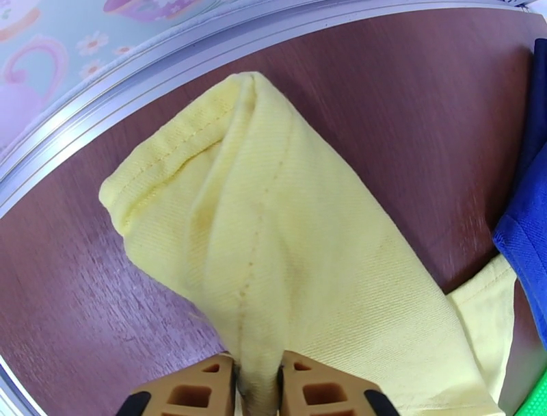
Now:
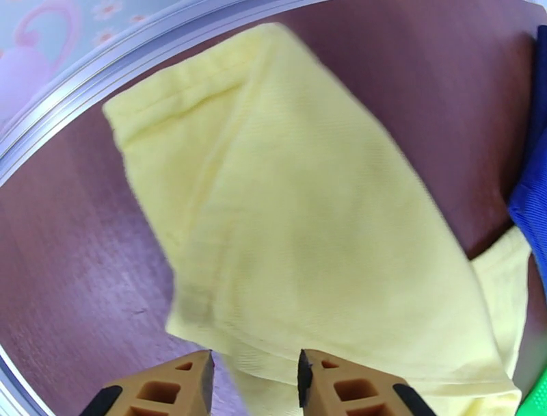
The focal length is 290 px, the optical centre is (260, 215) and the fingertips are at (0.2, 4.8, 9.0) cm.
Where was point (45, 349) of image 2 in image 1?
[45, 367]
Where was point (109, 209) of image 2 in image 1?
[98, 247]
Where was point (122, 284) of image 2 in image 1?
[113, 316]
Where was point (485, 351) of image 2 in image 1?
[466, 376]
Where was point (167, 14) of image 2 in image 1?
[154, 43]
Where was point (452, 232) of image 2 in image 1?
[429, 270]
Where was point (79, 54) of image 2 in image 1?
[68, 86]
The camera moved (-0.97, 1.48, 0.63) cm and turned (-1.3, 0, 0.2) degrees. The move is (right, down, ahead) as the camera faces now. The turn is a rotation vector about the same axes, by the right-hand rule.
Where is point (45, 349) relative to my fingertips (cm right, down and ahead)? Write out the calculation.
In image 1: (45, 367)
Lens distortion: too large to triangulate
Depth by eye ≈ 10.7 cm
Right of the camera ≈ -11.7 cm
Down from the camera ≈ 7.3 cm
From the fingertips = (right, down, depth) - fingertips = (-11.7, 7.3, 10.7) - (0.2, 4.8, 9.0) = (-11.9, 2.5, 1.7) cm
If I closed now, would that point be between the fingertips? no
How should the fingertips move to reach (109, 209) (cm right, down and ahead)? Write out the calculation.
In image 1: (98, 247)
Lens distortion: too large to triangulate
Depth by eye ≈ 10.4 cm
Right of the camera ≈ -6.1 cm
Down from the camera ≈ -0.3 cm
From the fingertips = (right, down, depth) - fingertips = (-6.1, -0.3, 10.4) - (0.2, 4.8, 9.0) = (-6.3, -5.1, 1.4) cm
If I closed now, would that point be between the fingertips? no
